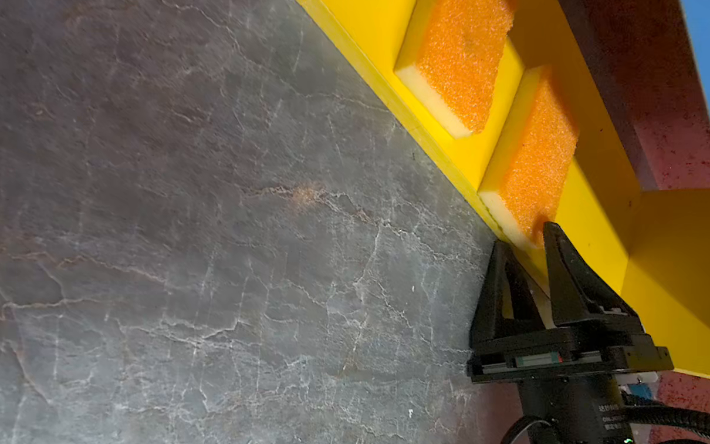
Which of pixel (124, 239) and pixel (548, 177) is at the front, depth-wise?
pixel (124, 239)
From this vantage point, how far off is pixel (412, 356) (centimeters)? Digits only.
27.9
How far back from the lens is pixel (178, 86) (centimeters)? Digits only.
16.6
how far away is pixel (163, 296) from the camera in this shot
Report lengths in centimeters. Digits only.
15.8
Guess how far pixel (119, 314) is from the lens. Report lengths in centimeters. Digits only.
14.5
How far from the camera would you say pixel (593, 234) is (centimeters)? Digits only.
46.6
